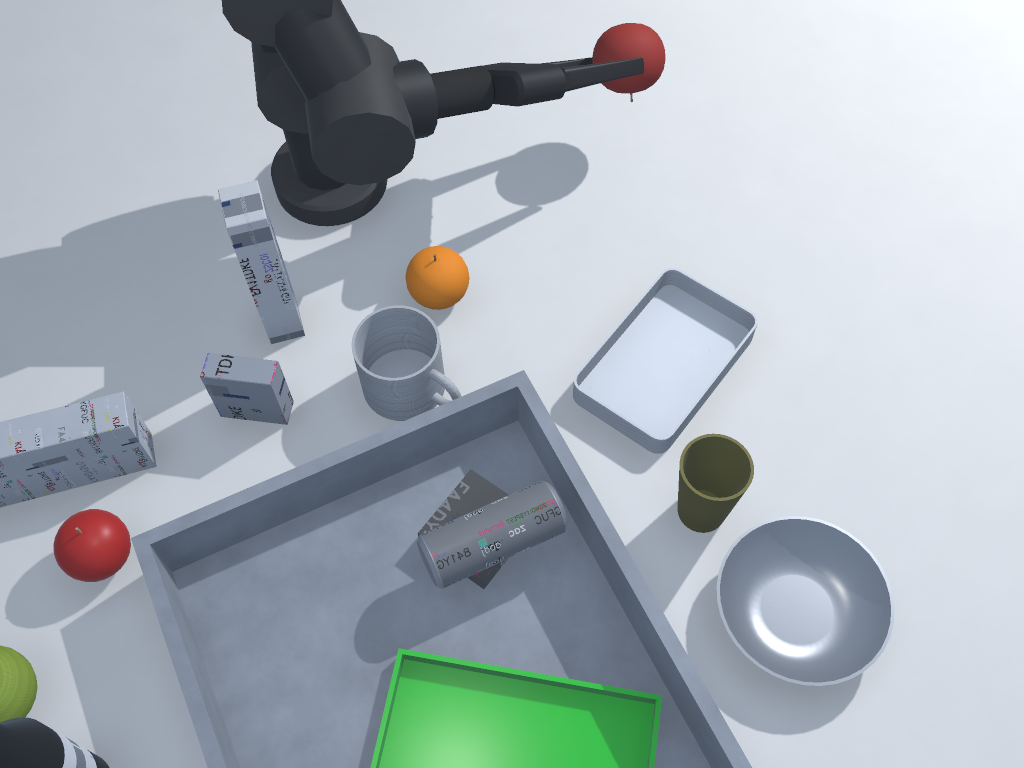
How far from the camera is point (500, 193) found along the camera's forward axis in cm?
128.6

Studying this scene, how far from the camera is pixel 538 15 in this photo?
1.433 metres

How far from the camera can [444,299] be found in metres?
1.166

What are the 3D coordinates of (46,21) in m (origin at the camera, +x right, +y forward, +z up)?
(-0.613, 1.438, 0.477)

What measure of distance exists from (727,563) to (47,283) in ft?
2.638

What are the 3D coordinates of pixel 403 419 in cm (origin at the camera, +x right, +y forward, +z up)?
(-11.3, 113.4, -3.7)

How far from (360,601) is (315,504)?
0.108m

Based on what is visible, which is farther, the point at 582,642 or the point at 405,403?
the point at 405,403

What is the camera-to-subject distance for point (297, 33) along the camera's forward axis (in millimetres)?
1013

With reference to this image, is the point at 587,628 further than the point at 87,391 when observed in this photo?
No

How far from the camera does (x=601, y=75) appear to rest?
1.150 meters

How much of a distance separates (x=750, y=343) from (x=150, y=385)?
0.644m

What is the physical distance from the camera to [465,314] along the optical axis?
1202 millimetres

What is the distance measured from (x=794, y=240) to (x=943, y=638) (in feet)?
1.538

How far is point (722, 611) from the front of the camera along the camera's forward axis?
3.260ft

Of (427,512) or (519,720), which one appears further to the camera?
(427,512)

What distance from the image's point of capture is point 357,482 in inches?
42.56
